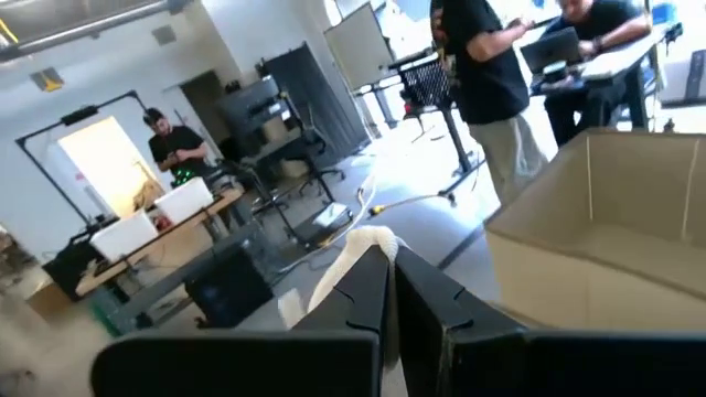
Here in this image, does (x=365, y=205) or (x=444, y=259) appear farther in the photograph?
(x=365, y=205)

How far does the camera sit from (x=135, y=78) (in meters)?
3.259

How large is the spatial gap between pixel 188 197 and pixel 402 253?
2.891 m

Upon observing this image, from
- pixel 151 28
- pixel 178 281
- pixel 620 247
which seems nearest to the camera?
pixel 620 247

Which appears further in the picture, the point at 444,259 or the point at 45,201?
the point at 45,201

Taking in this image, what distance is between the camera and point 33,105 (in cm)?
291.5

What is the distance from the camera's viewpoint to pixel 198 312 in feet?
10.092

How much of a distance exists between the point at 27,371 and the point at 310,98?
12.700ft

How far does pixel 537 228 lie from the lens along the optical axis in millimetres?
577

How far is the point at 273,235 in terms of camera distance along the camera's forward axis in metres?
3.866

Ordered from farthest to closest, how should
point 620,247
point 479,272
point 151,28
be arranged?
1. point 151,28
2. point 479,272
3. point 620,247

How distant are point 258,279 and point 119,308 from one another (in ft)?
3.190

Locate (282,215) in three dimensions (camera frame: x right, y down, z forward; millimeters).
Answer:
(-782, 146, 3826)

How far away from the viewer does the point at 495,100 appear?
1.601 meters

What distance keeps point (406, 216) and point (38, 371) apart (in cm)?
367.0

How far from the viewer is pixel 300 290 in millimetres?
2821

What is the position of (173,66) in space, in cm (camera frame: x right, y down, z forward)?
(-176.1, -130.6, 342.1)

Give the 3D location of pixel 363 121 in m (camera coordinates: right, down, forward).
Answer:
(0.096, -1.046, 4.670)

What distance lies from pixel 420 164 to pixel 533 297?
3.590 metres

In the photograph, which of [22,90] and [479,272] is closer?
[479,272]

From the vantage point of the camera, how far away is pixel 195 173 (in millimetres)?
3003

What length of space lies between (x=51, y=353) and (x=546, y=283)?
4639 mm

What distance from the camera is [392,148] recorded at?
4.896 meters
